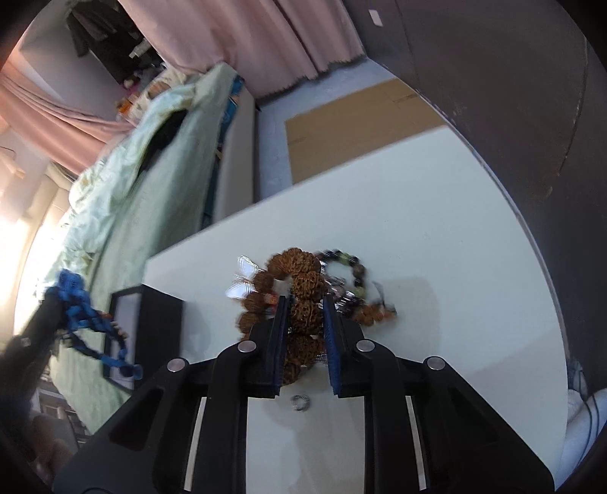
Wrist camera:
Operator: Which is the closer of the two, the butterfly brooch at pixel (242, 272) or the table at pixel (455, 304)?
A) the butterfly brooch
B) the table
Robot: B)
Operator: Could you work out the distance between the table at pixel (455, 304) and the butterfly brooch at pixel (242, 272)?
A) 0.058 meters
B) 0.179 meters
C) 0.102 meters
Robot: B)
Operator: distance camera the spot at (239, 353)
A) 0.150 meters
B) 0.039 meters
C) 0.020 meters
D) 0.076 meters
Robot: D)
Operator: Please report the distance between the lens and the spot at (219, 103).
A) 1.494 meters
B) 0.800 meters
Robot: B)
